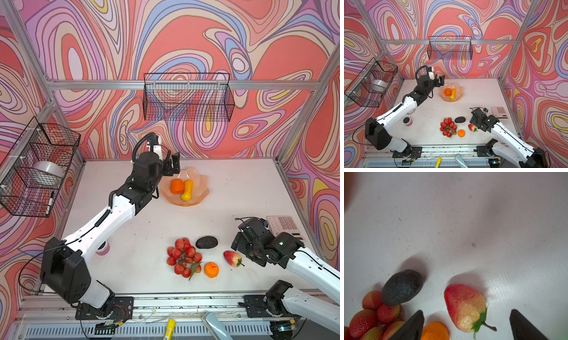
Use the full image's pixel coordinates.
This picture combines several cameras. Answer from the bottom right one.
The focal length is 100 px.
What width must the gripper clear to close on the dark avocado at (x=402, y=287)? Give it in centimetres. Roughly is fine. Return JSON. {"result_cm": 5}
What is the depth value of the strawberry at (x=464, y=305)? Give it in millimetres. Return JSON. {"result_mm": 137}
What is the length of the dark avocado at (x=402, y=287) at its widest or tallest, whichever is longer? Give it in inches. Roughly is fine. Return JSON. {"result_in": 3}
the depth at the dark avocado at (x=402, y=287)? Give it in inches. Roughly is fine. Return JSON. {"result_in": 6}
